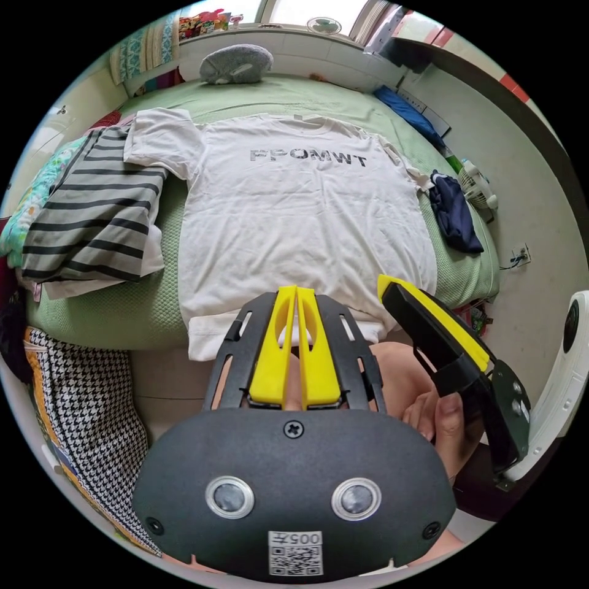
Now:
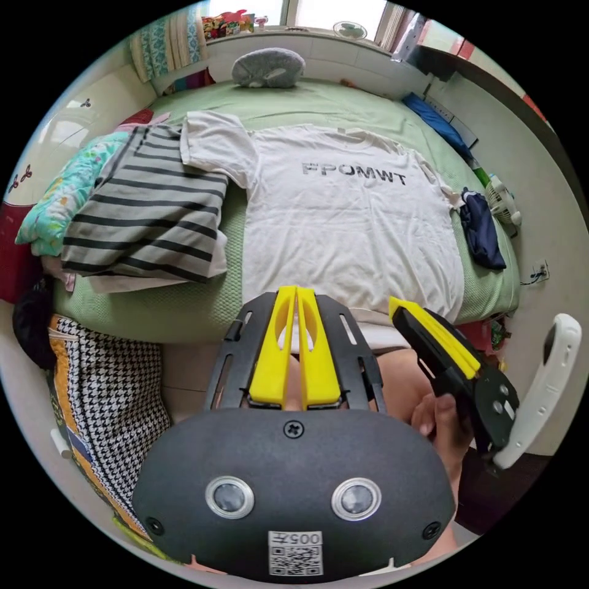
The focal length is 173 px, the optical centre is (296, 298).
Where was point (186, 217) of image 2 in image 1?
[118, 214]
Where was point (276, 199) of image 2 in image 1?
[218, 187]
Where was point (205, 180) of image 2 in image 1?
[142, 175]
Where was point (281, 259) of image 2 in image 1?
[218, 251]
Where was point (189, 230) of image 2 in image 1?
[119, 227]
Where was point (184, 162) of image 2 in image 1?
[124, 160]
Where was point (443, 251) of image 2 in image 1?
[410, 233]
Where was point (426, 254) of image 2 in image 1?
[389, 236]
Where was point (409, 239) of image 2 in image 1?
[368, 221]
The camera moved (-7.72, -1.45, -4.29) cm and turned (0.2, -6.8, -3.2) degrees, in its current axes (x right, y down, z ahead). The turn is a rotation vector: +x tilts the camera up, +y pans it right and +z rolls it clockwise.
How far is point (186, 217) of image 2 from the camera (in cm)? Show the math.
Match in image 1: (118, 214)
Lens distortion: too large to triangulate
Depth by eye ≈ 25.9 cm
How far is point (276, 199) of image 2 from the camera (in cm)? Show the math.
Match in image 1: (218, 187)
Lens distortion: too large to triangulate
Depth by eye ≈ 39.9 cm
